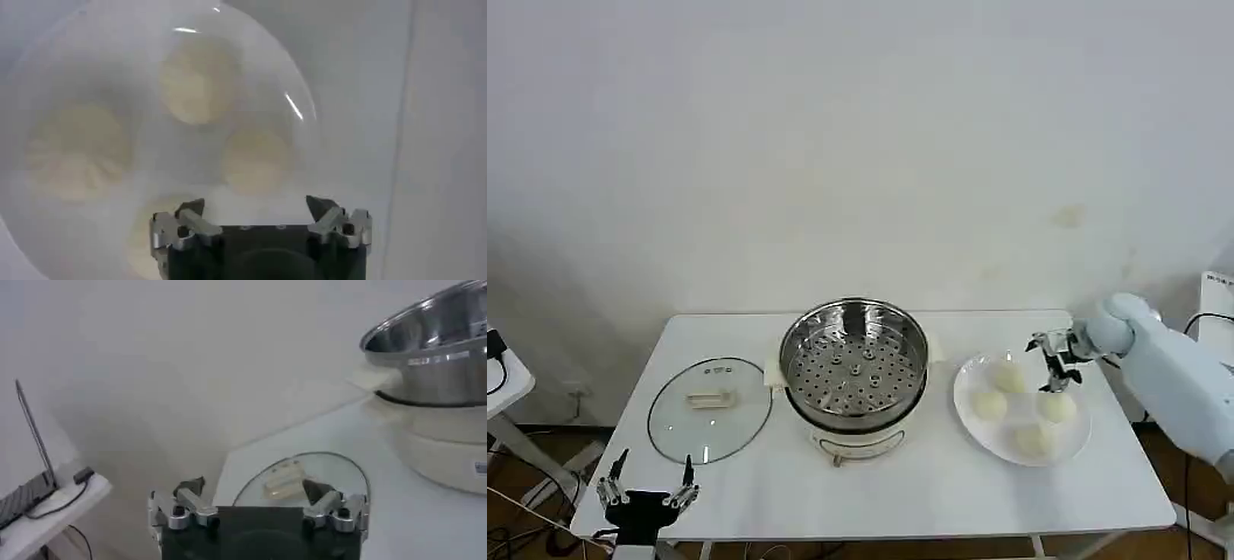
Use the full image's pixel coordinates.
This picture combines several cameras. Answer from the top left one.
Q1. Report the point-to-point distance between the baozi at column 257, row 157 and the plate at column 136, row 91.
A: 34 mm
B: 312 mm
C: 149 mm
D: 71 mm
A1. C

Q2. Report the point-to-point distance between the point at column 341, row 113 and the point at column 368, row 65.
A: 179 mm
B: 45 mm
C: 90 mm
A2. C

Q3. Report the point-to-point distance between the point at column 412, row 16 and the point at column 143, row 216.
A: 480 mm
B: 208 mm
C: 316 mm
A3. A

